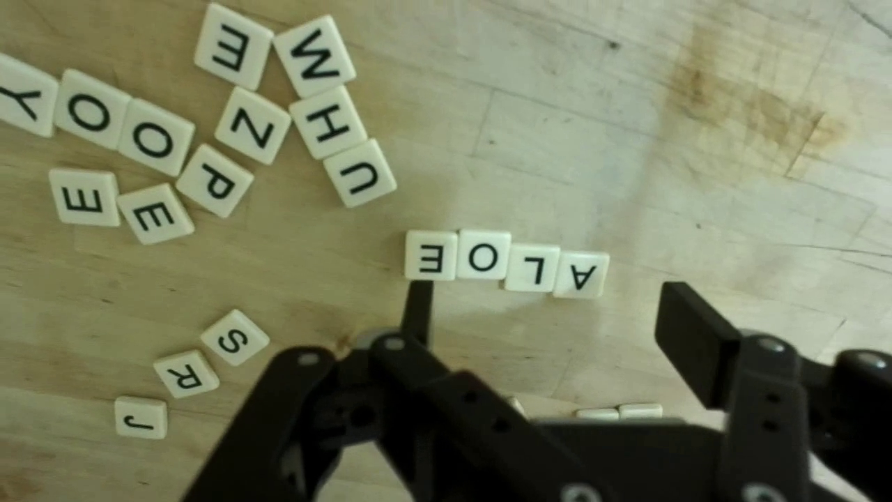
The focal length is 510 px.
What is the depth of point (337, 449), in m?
0.117
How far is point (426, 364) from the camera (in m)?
0.111
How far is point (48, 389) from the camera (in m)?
0.206
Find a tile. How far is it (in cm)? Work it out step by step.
Pixel: (29, 86)
Opposite edges: (23, 128), (30, 65)
Size in the image = √((30 - 23)² + (128 - 65)²) = 63 px
Actual size ≈ 1.9 cm
Distance = focal length · actual size / size in the image = 510 · 1.9 / 63 = 15.4 cm
